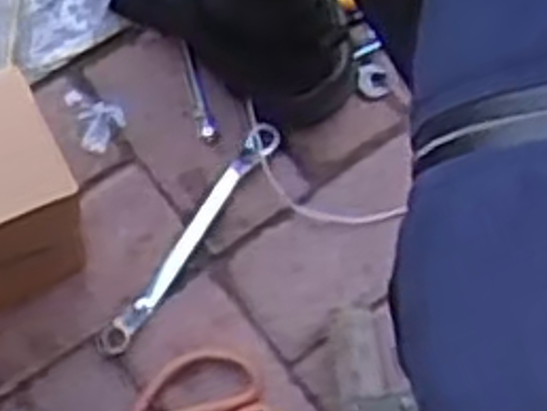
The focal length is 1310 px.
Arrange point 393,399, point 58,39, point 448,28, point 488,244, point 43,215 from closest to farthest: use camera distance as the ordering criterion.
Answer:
point 488,244, point 448,28, point 43,215, point 393,399, point 58,39

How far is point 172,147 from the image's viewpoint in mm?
1022

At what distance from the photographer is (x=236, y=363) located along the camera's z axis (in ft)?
3.186

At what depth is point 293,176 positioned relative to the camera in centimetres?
102.7

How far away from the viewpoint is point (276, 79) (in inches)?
39.64

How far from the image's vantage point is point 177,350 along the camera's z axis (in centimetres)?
96.8

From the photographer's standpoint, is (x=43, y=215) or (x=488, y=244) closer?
(x=488, y=244)

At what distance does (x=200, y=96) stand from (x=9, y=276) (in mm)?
218

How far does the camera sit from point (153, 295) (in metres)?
0.984

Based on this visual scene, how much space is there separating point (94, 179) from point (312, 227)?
6.83 inches

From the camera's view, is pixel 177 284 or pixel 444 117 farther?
pixel 177 284

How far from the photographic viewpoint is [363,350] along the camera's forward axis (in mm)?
954

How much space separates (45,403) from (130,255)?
0.130m

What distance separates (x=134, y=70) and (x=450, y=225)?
0.734 metres

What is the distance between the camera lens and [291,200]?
1.021m

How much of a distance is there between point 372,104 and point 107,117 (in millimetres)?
210

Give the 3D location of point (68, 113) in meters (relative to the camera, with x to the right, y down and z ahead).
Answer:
(-0.162, -0.073, 1.033)

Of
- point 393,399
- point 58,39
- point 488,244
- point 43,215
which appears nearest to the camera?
point 488,244

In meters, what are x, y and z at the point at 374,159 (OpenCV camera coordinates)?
(0.078, -0.036, 1.033)

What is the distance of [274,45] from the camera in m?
0.994

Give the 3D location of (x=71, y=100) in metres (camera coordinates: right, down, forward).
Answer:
(-0.161, -0.083, 1.036)

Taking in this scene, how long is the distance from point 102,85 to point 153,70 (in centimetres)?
4.2

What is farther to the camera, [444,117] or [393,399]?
[393,399]
